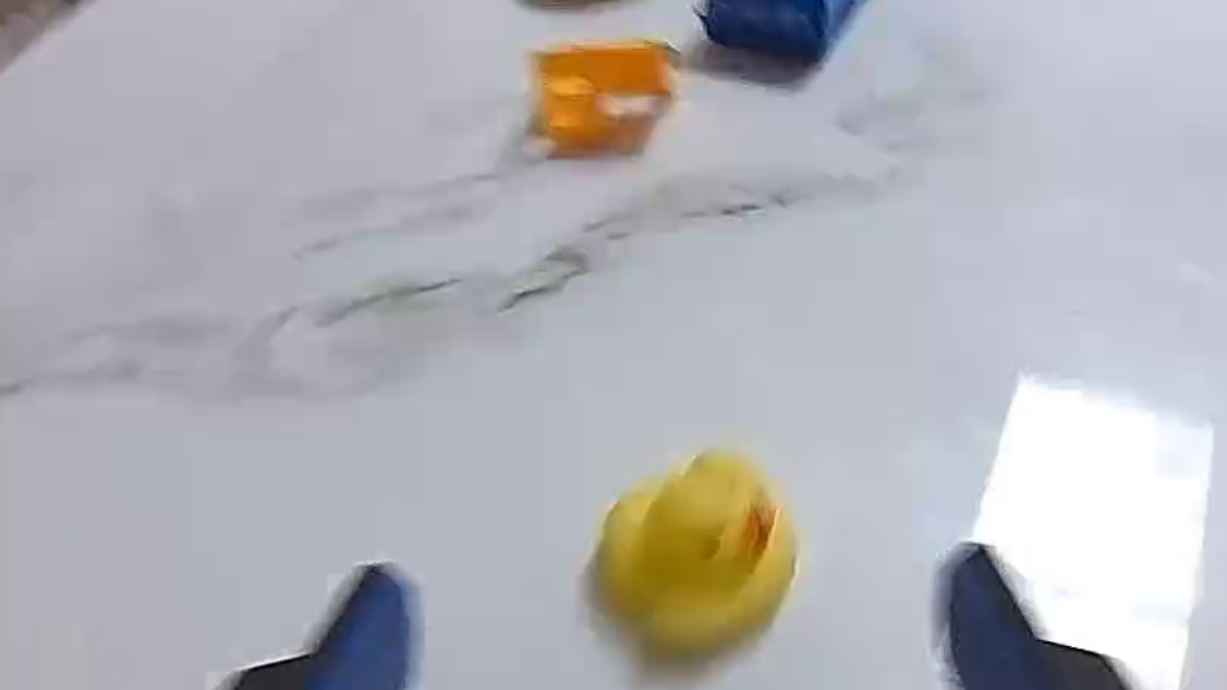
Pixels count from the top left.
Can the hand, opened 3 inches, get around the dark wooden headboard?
I don't see any dark wooden headboard in this image.
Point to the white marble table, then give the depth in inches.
<1127, 198>, 9.5 inches
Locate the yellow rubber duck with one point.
<701, 552>
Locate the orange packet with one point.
<605, 95>
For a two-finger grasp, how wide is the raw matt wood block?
I can't tell, because I don't see any raw matt wood block.
